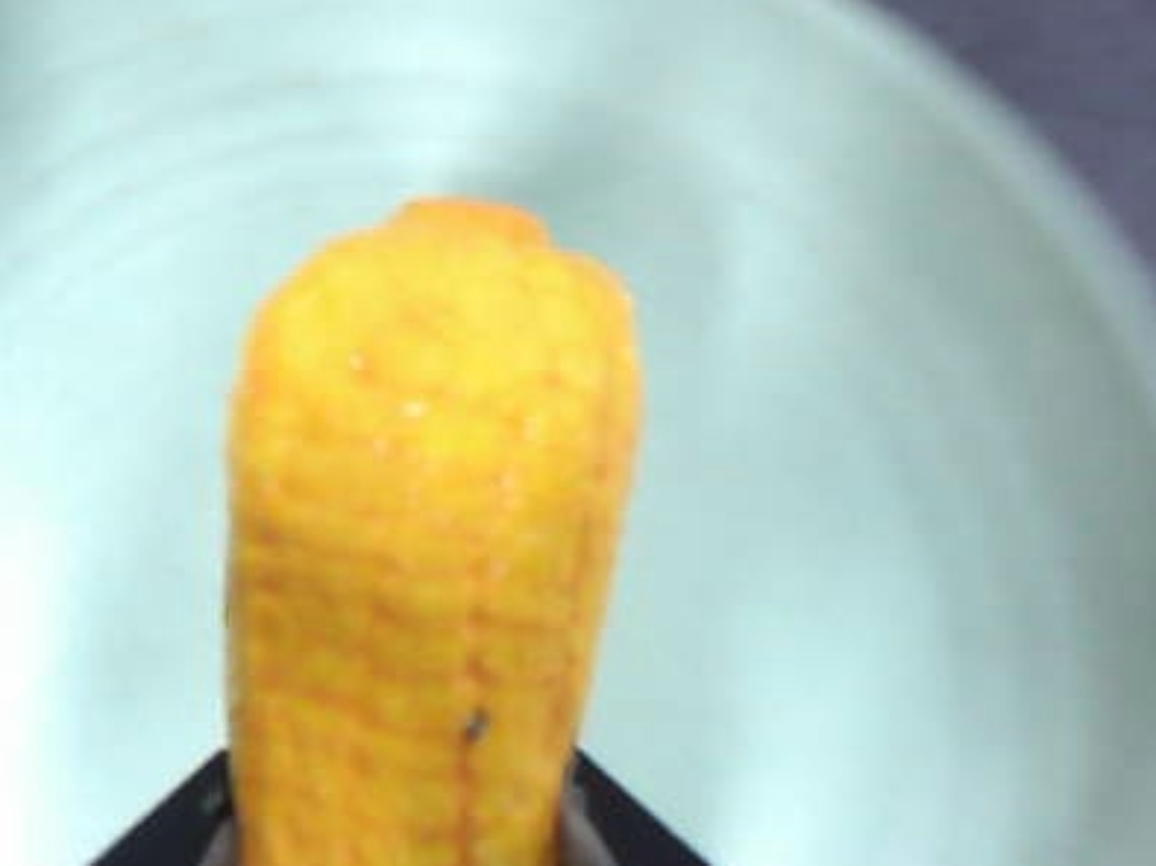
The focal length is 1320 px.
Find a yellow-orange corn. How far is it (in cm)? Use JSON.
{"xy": [435, 418], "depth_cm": 10.1}
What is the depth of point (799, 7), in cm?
15.1
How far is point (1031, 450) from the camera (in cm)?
16.5
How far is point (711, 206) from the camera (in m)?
0.168
